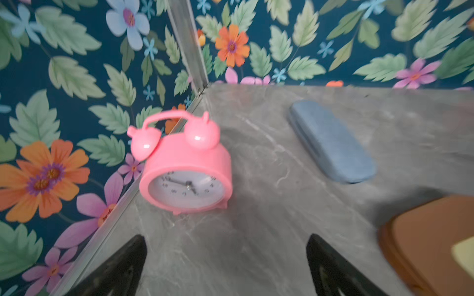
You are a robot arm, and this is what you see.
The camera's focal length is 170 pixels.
What's the approach-axis offset to the blue oblong pouch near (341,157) from the fingertips? Give it in millimetres. Number only. 124
Could you work out how far sideways the hand has to go to line up with the blue oblong pouch? Give it in millimetres. Number only. Positive means right. 146
